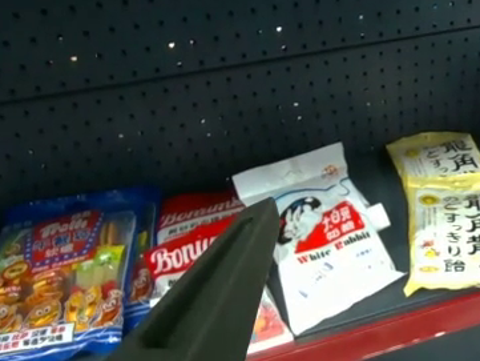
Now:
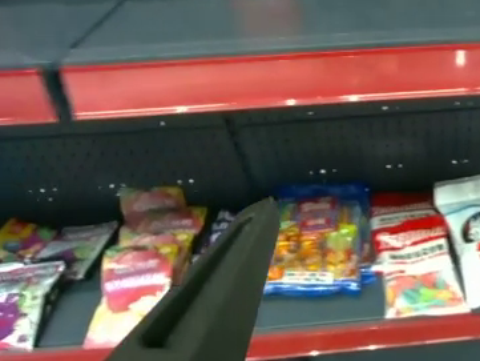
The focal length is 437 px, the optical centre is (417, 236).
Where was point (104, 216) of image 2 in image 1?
out of view
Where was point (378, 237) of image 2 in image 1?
[153, 258]
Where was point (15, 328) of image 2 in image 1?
out of view
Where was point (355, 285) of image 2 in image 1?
[115, 335]
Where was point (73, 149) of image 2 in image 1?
out of view
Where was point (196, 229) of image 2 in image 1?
out of view
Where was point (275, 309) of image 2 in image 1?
out of view
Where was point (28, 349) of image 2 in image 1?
out of view
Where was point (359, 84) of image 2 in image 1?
out of view
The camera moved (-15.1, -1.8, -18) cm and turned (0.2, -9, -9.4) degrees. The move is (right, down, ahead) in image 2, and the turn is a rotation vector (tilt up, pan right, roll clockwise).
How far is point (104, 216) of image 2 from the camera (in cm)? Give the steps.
In image 1: out of view, so can't triangulate
Depth by eye ≈ 80.9 cm
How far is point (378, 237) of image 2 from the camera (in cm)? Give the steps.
In image 1: (153, 258)
Lens distortion: small
With the camera's turn undone = (153, 258) rotated by (-0.2, 9, 9.4) degrees = (239, 223)
Shift in x = 239 - 378 = -139 px
Pixels from centre = 239 - 417 = -178 px
Depth = (focal length · move right - pixels from centre · move ahead) / shift = (437 · (-15.1) - (-178) · (-18)) / (-139) = (-6598.7 - 3204) / (-139) = -9802.7 / (-139) = 70.5 cm
